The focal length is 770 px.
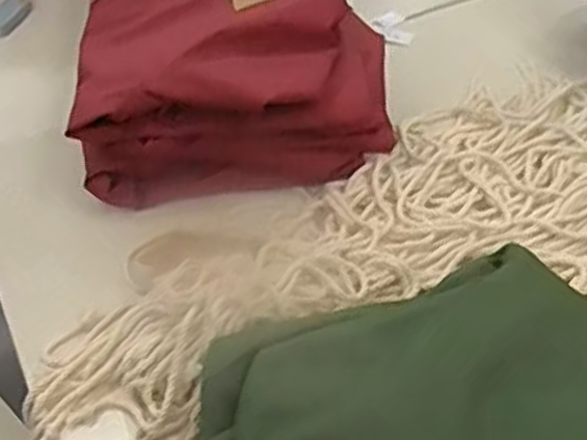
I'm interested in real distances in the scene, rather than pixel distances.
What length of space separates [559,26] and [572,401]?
2.616ft

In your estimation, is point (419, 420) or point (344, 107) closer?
point (419, 420)

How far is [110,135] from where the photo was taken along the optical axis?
33.82 inches

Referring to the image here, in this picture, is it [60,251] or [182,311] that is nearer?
[182,311]

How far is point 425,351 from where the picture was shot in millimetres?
567

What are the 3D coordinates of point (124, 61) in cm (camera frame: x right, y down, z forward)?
(-19.8, -18.2, 90.9)

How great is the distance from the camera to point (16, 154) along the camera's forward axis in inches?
38.24

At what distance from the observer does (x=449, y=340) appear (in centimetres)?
57.3

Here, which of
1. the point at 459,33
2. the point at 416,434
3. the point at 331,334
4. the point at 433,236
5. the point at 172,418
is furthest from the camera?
the point at 459,33

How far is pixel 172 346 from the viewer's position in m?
0.703

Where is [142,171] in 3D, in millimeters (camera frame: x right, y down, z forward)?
(-174, -55, 888)

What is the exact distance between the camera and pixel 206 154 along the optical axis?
2.925ft

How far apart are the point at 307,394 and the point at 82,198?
1.550 ft

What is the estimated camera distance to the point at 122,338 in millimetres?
744

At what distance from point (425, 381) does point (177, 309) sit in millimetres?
272

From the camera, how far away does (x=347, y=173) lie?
0.923 meters

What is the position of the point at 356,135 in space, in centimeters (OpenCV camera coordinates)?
(7.1, -9.5, 91.2)

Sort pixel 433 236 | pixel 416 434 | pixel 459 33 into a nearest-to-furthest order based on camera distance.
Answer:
1. pixel 416 434
2. pixel 433 236
3. pixel 459 33

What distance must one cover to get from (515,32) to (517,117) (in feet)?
0.913

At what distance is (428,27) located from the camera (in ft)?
3.900

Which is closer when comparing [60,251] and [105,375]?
[105,375]

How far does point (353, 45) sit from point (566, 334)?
1.558 ft

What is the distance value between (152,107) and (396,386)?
45.0 centimetres
